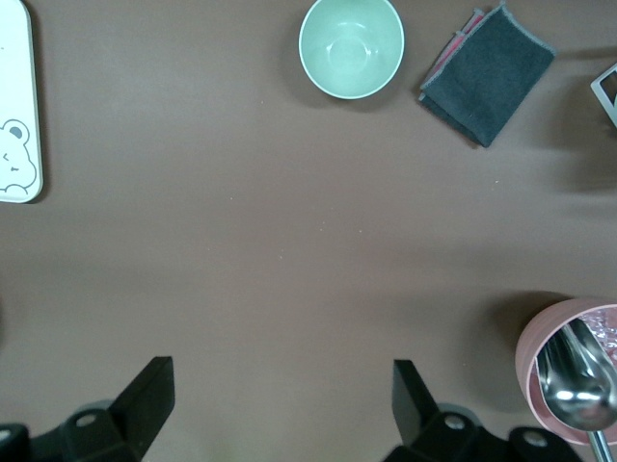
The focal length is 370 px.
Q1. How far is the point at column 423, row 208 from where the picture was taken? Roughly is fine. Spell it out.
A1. fifty-one centimetres

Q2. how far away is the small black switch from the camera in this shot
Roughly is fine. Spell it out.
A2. no small black switch visible

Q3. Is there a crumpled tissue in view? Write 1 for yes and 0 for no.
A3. 0

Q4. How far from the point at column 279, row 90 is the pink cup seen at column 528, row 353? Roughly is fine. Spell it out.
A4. forty-six centimetres

